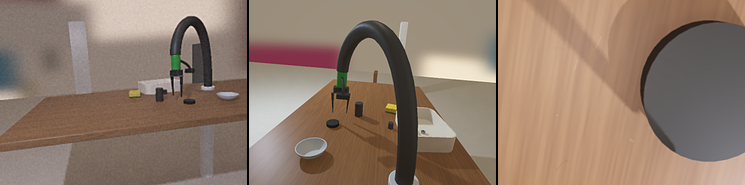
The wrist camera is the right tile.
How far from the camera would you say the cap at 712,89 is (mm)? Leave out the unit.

140

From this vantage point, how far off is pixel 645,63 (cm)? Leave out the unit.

14.9

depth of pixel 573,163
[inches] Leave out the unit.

6.4

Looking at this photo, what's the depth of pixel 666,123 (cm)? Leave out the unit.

14.3

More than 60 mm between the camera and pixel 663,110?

Yep.

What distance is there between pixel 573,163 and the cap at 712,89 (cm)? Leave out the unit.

7.4

